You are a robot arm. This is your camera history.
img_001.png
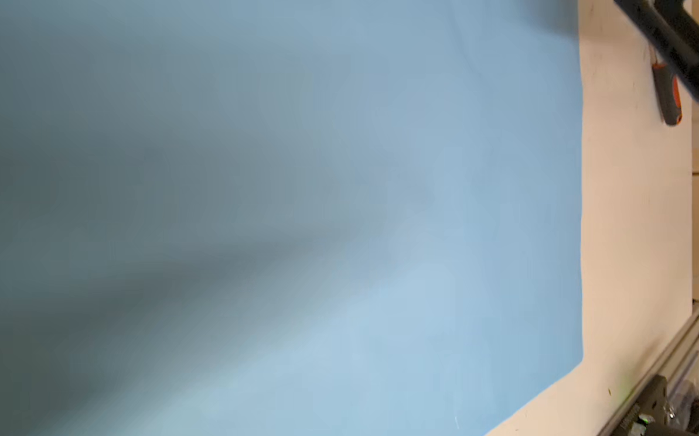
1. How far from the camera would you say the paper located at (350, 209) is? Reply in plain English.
It's roughly 171 millimetres from the lens.
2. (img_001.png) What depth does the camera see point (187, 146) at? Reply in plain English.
140 millimetres from the camera.
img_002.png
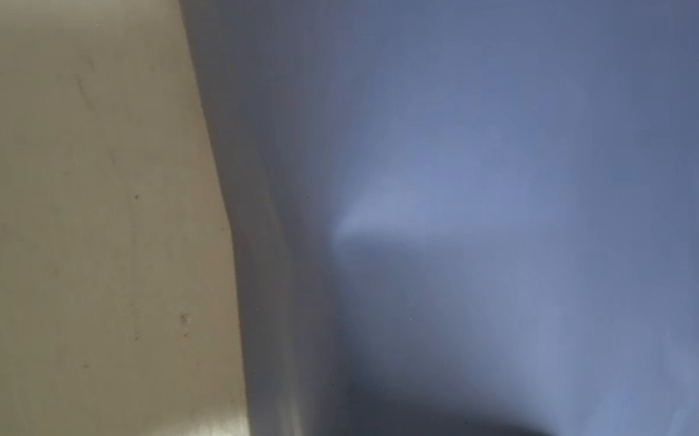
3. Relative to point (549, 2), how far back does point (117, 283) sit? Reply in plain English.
Roughly 45 millimetres.
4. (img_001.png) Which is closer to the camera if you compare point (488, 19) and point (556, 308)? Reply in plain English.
Pretty sure it's point (488, 19).
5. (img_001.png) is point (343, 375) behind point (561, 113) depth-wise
no
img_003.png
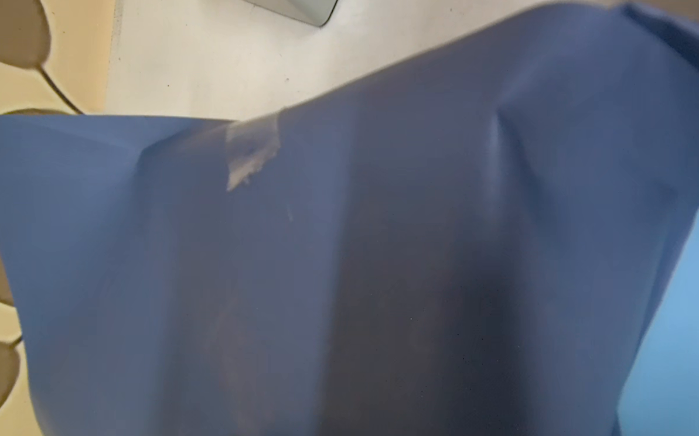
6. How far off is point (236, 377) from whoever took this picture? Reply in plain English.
I'd say 105 millimetres.
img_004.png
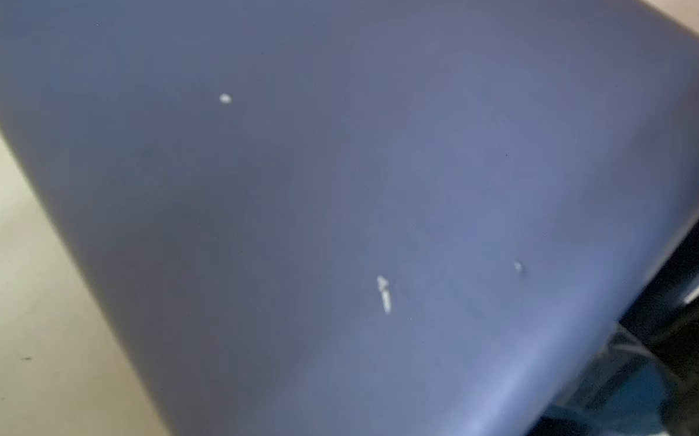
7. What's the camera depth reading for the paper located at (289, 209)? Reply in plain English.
About 69 millimetres.
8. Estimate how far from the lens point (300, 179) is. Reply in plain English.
72 millimetres.
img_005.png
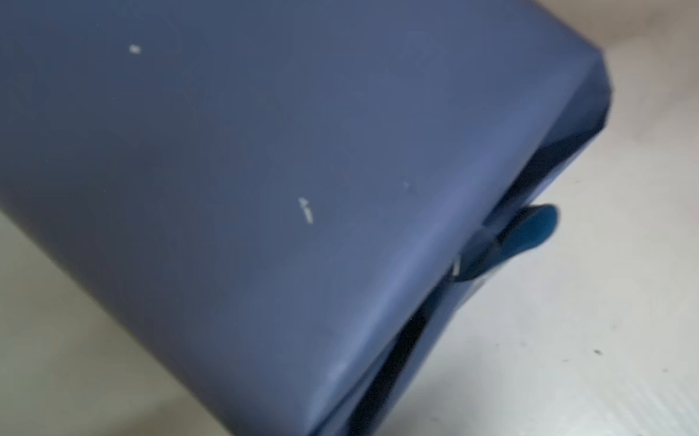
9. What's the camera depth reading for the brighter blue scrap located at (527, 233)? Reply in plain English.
The brighter blue scrap located at (527, 233) sits about 101 millimetres away.
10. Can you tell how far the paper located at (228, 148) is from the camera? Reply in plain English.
Depth: 88 millimetres.
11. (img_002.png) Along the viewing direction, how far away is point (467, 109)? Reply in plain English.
Point (467, 109) sits about 66 millimetres away.
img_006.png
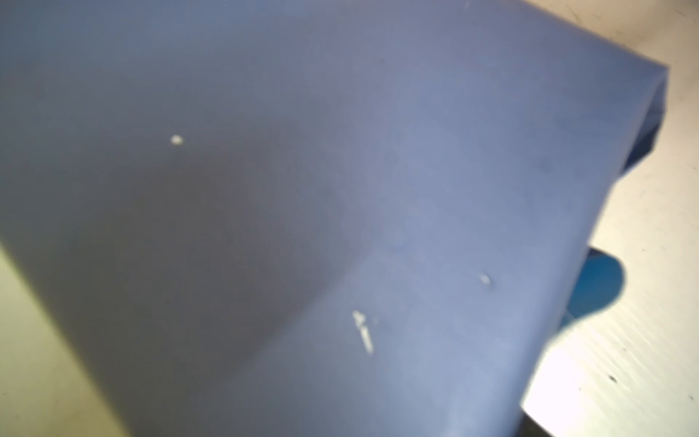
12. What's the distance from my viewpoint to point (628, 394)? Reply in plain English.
Somewhere near 106 millimetres.
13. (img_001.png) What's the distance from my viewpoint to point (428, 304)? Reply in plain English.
Estimated at 193 millimetres.
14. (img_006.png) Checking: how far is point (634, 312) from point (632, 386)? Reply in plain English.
Roughly 32 millimetres.
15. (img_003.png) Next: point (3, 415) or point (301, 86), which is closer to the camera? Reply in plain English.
Point (301, 86) is in front.
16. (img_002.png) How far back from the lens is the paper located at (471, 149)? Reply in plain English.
Looks like 66 millimetres.
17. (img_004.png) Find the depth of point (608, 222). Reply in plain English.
The camera is 60 millimetres from point (608, 222).
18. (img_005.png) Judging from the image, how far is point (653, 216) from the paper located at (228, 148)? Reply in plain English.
Just about 205 millimetres.
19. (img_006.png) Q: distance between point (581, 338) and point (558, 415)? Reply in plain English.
Close to 34 millimetres.
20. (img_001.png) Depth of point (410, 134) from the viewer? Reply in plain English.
Roughly 189 millimetres.
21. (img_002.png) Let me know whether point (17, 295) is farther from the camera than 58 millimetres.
yes
